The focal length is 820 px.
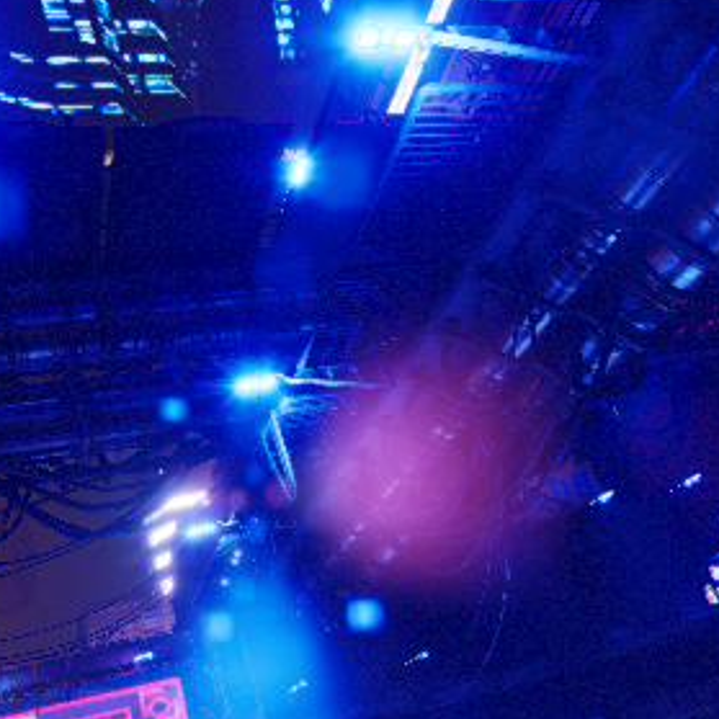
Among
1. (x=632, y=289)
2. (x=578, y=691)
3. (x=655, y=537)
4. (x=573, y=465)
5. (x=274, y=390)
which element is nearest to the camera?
(x=632, y=289)

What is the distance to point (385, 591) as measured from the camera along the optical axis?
81.2 feet

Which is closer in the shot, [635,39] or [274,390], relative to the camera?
[635,39]

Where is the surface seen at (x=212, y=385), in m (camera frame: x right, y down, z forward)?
(-3.86, 0.77, 21.09)

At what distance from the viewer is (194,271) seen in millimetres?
22292

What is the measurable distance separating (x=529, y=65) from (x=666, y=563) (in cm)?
2573

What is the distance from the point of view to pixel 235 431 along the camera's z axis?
69.4 ft

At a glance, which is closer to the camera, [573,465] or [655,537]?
[655,537]

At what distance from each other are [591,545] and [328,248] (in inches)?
755

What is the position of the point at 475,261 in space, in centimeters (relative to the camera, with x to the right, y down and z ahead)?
(180, -147, 1441)

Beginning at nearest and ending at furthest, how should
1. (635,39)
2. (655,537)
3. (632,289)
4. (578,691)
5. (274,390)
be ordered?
(635,39) < (632,289) < (274,390) < (578,691) < (655,537)

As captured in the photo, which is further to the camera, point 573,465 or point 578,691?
point 573,465

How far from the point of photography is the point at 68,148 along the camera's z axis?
1734 cm

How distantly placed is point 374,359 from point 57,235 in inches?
354

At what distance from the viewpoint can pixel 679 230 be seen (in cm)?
1341

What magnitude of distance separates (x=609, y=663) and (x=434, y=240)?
24.2 m

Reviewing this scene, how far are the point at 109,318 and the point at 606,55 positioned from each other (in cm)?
1360

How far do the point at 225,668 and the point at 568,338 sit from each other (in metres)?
18.8

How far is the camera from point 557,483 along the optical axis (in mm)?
39899

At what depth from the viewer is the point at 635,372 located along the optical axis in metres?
16.5

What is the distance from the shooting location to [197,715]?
4520 centimetres

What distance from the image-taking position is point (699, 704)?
2789cm

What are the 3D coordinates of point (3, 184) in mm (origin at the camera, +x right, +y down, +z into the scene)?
(-8005, -3795, 18417)
